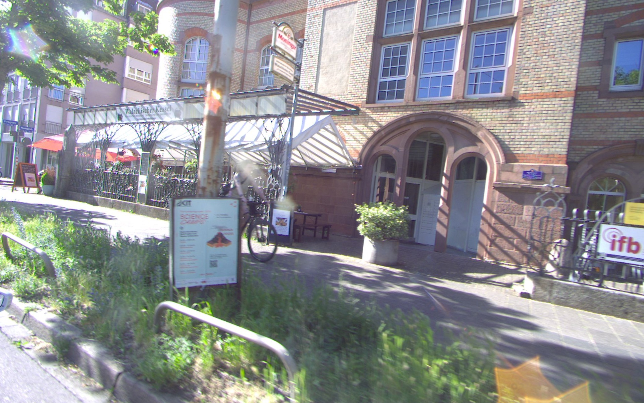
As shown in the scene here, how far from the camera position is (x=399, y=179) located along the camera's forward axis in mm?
10765

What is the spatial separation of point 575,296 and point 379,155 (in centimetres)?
718

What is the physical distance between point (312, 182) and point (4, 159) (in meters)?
35.8

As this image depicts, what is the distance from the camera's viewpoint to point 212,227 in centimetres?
331

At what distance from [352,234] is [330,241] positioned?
1682 mm

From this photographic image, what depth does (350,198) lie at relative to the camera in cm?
1143

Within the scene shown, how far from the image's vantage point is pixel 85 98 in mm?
29078

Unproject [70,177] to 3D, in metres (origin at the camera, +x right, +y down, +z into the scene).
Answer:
(-10.81, -1.36, 14.16)

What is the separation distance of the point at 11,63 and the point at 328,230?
854 cm

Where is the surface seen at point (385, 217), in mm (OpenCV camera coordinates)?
(1239, 130, 6585)

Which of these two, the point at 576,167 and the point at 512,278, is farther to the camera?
the point at 576,167

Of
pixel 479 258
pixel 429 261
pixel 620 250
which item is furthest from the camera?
pixel 479 258

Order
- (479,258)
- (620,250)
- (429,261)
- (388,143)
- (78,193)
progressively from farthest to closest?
(78,193) > (388,143) > (479,258) > (429,261) > (620,250)

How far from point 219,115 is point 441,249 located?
839 cm

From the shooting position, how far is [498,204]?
9.07 meters

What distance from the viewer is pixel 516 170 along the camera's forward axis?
8.89 m

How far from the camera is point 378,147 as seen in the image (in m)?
11.1

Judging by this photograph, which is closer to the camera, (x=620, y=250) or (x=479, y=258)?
(x=620, y=250)

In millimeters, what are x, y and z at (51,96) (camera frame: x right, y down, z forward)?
(-22664, -9117, 27623)

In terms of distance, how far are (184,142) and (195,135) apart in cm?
41

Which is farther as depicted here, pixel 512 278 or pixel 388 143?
pixel 388 143

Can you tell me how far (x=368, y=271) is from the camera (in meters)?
6.10

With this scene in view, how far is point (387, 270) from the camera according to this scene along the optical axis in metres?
6.27
